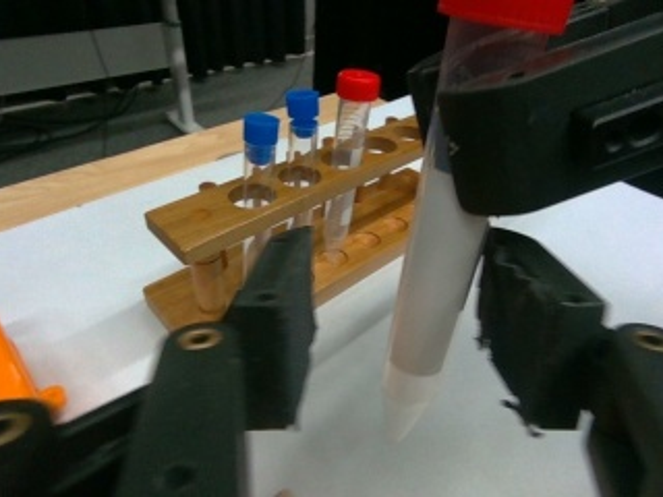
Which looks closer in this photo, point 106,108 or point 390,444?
point 390,444

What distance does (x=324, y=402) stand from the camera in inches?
9.04

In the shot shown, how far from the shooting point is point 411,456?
8.24 inches

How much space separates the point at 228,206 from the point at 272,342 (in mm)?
143

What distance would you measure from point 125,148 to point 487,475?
5.815 feet

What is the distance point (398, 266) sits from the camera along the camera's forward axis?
314 mm

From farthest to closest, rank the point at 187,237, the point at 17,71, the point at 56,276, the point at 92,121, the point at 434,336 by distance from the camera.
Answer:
the point at 92,121
the point at 17,71
the point at 56,276
the point at 187,237
the point at 434,336

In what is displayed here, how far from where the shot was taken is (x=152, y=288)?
0.27 meters

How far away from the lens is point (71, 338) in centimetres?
25.5

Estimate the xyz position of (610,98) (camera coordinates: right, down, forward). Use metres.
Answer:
(0.043, -0.023, 0.067)

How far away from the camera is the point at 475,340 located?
26.5 centimetres

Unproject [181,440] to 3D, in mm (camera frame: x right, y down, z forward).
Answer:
(-17, 22, 53)

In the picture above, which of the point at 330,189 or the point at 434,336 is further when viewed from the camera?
the point at 330,189

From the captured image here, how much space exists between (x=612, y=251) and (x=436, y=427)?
0.22 metres

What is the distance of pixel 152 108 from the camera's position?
197.0cm

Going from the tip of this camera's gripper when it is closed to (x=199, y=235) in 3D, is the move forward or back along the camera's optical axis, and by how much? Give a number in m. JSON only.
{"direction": "forward", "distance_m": 0.081}

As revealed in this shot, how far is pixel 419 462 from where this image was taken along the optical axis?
0.680 ft

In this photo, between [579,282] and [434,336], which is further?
[434,336]

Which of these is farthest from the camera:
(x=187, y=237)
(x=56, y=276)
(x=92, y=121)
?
(x=92, y=121)

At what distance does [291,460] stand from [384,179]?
23.6 cm

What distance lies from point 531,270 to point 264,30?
258.0cm

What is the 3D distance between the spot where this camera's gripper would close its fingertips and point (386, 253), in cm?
19.6

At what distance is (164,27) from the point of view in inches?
62.40

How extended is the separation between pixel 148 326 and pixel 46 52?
1545 millimetres

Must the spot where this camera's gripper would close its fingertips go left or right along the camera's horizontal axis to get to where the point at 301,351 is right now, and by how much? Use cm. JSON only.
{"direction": "left", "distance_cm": 2.2}

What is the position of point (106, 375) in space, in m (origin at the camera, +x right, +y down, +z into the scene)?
(-0.115, 0.066, 0.237)

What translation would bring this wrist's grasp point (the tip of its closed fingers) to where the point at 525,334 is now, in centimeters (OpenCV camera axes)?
(1.7, 0.7, -3.8)
